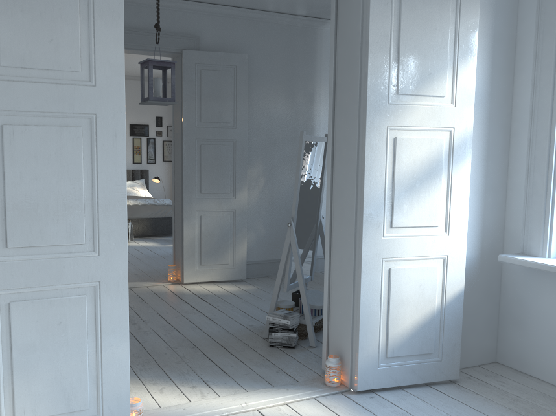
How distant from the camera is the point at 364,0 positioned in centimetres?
308

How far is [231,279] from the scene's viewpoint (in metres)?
6.00

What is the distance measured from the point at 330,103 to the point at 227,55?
2724mm

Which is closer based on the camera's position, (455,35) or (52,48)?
(52,48)

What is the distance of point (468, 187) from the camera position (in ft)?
10.8

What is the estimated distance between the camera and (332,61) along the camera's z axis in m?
3.34

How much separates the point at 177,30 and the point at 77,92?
3552 millimetres

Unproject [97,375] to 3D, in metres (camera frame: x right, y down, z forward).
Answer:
(-0.80, 0.74, 2.50)

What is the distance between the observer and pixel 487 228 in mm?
3634

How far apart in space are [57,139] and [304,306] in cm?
220

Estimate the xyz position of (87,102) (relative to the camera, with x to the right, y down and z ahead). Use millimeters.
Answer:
(-791, -439, 2381)

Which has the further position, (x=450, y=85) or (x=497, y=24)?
(x=497, y=24)

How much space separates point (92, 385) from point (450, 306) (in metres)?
2.01

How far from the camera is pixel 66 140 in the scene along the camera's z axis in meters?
2.35

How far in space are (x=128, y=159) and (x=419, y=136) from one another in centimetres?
874

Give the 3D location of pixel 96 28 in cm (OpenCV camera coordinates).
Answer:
(-75, -74, 238)

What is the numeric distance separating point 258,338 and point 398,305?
4.25ft

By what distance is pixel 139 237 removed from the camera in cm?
916

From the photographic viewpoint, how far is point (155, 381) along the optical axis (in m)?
3.31

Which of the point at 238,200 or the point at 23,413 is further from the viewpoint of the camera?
the point at 238,200

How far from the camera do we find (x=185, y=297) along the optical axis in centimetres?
531

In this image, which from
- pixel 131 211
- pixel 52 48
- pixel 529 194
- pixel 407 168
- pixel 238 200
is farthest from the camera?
pixel 131 211

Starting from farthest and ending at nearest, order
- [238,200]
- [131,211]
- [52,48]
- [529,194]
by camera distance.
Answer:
[131,211], [238,200], [529,194], [52,48]
